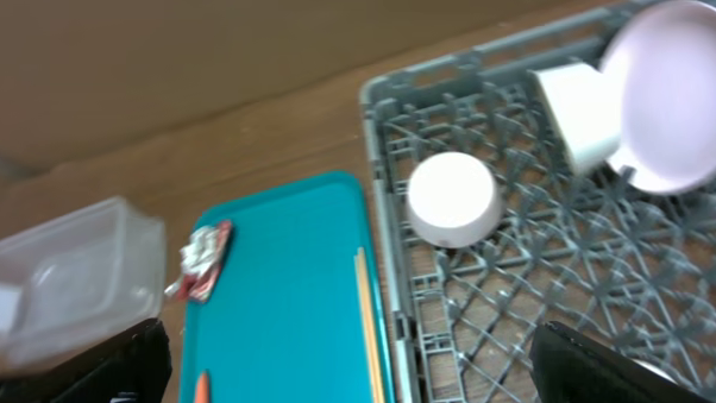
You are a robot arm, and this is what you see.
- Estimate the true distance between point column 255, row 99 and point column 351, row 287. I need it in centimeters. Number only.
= 43.5
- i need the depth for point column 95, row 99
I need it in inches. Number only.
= 28.3
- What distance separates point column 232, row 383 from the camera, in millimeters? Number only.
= 527
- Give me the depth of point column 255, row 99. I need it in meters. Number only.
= 0.756
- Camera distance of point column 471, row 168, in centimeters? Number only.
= 44.9
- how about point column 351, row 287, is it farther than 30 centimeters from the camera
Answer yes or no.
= Yes
